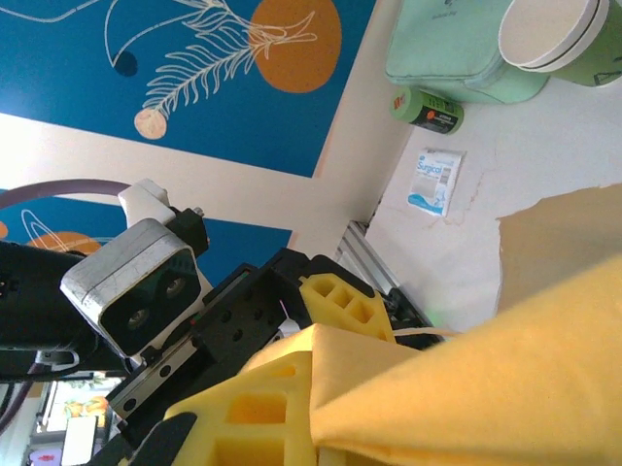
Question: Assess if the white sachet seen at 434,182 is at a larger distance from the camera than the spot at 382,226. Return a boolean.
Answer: false

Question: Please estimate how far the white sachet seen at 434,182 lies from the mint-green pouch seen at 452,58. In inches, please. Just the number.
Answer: 7.5

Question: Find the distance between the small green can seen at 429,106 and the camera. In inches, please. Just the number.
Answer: 22.0

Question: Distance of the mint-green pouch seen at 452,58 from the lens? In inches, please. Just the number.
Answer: 19.8

